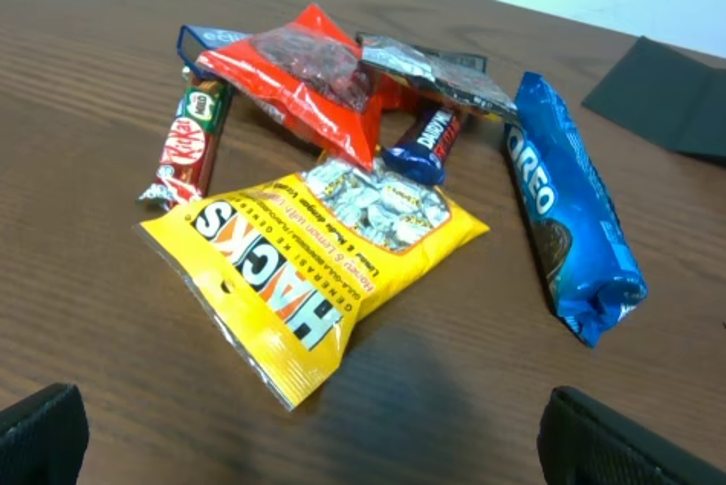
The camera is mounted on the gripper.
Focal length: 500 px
**Which way, right or left, should the view swing so the shot moves off the blue Oreo pack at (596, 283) and onto the KitKat bar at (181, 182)?
Options: left | right**
left

**To correct an aim that landed on the blue packet at (199, 37) when the blue Oreo pack was the target, which way in the image should it move, left or right?
Options: right | left**
right

**Someone sharing the camera's viewpoint is told to glance toward the KitKat bar. With 12 o'clock straight ahead, should they glance nearer 3 o'clock or 9 o'clock?
Options: 3 o'clock | 9 o'clock**
9 o'clock

**Suppose the photo fades out column by column, beginning on the right. Is the blue packet at (199, 37) gone before the middle of the picture?
Options: yes | no**
no

**Taking image rows numbered from the top, is the row of the blue packet at (199, 37) minus the row of the KitKat bar positive or negative?
Options: positive | negative**
negative

